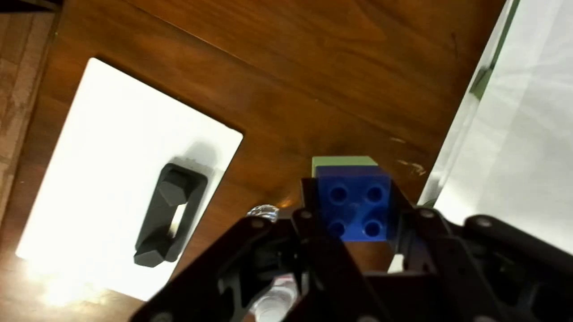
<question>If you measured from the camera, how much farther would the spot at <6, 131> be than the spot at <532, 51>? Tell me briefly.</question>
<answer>by 77.7 cm</answer>
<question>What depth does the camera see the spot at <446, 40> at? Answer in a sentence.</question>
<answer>The depth is 43.7 cm.</answer>
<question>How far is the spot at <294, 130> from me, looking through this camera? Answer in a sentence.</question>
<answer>That's 44.9 cm.</answer>
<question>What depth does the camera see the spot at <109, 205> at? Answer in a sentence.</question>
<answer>It's about 45.1 cm away.</answer>
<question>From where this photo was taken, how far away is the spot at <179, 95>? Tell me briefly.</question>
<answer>Close to 42.0 cm.</answer>
